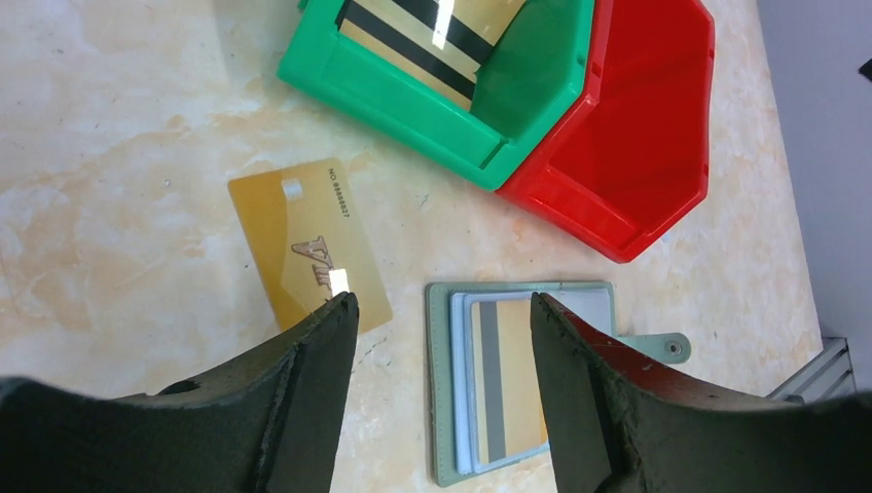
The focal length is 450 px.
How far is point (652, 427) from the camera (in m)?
0.06
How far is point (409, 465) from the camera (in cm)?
22.2
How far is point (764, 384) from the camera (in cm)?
46.5
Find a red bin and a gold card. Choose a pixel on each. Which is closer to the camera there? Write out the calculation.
Red bin: at (610, 179), depth ≈ 31.4 cm
Gold card: at (298, 213), depth ≈ 20.5 cm
Comparison: 20.5 < 31.4
Closer to the camera: gold card
